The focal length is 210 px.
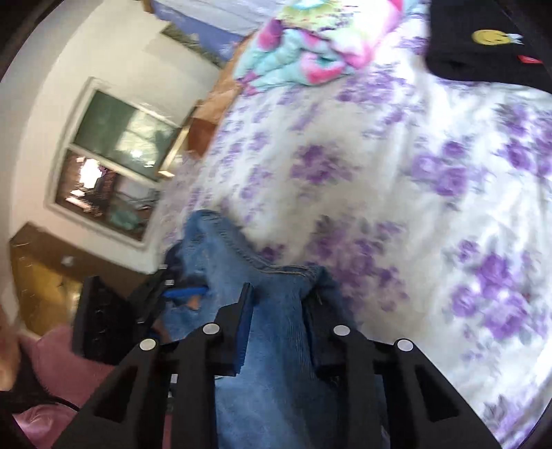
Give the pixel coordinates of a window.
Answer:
[117,159]

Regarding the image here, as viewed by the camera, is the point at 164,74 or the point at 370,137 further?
the point at 164,74

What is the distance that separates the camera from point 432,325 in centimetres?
7.5

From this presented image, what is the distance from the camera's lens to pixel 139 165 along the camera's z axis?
1.394 meters

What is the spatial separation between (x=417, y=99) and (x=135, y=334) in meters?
0.357

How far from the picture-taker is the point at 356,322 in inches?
4.27

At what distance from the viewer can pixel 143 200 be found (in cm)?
156.8

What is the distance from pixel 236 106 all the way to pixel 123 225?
1.713 m

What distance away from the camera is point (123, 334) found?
163 mm

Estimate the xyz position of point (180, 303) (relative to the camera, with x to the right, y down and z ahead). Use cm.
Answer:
(-10.6, 7.5, 20.7)

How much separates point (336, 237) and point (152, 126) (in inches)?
67.98

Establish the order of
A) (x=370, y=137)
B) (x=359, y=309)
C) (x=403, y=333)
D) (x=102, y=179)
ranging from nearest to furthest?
(x=403, y=333) → (x=359, y=309) → (x=370, y=137) → (x=102, y=179)

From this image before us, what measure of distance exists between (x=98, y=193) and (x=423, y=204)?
208.2cm

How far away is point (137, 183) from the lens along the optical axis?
1476 mm

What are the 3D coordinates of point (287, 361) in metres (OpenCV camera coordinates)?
(0.005, 0.063, 0.093)

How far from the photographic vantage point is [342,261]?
13.0cm

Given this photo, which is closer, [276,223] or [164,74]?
[276,223]

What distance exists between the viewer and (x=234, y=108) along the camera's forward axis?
0.479 m
